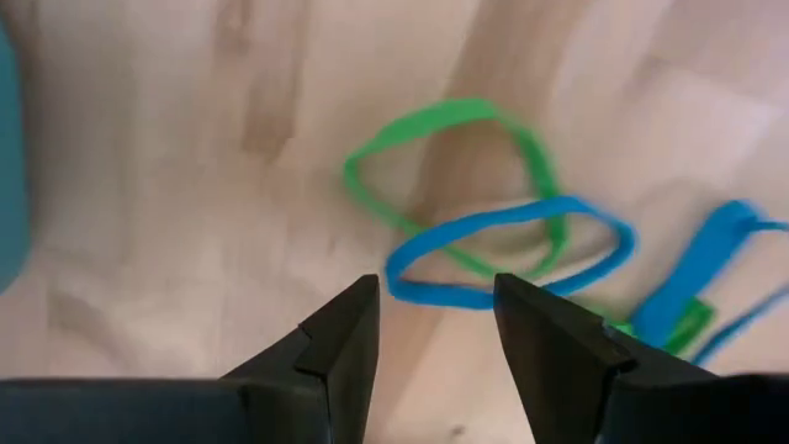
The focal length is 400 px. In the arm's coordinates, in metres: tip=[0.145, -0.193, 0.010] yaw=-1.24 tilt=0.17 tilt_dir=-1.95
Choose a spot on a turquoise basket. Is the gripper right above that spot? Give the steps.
Turquoise basket: at (15, 223)
Going straight down, the gripper lands at: (424, 265)
Error right in the image: about -0.109 m
Error up in the image: about 0.021 m
Image right, in the arm's axes = (cos(yaw), sin(yaw)) = (cos(-1.24), sin(-1.24)) = (0.325, -0.946)
Image up, in the arm's axes = (-sin(yaw), cos(yaw)) = (0.946, 0.325)
Move = error right * image right + error up * image up = -0.109 * (0.325, -0.946) + 0.021 * (0.946, 0.325) = (-0.016, 0.110) m
Target = tip + move = (0.145, -0.193) + (-0.016, 0.110) = (0.129, -0.083) m
Distance to move = sqrt((-0.016)^2 + 0.110^2) = 0.111 m
Lined up (within 0.02 m)? 0.111 >= 0.02, so no
